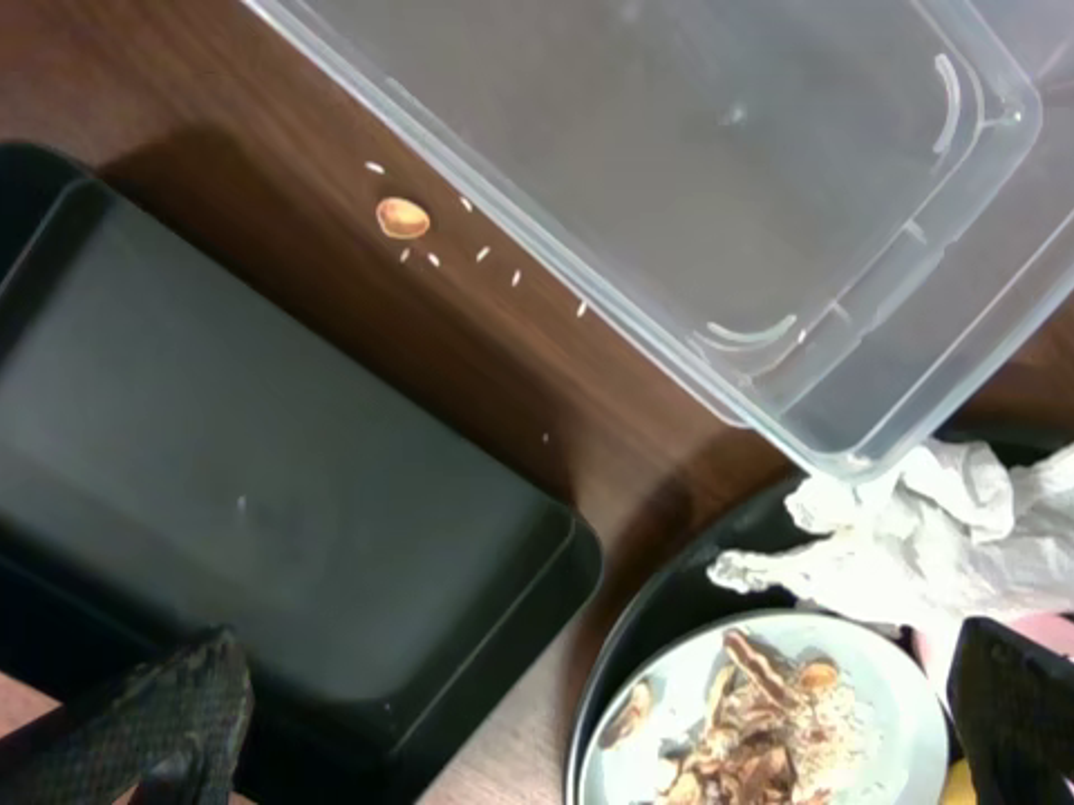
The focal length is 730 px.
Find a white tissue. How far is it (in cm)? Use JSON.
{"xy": [965, 540], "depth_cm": 31.7}
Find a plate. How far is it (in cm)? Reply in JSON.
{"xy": [900, 714], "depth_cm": 36.3}
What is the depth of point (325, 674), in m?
0.342
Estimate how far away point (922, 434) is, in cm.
22.8
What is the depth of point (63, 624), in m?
0.314
